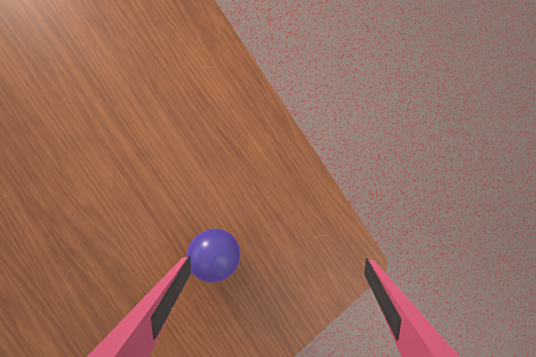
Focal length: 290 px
distance from camera to the ball (millimetres) = 201
sideways alignment to the surface at (275, 10) (millimetres) = left 4
the ball left-right relation to gripper = left
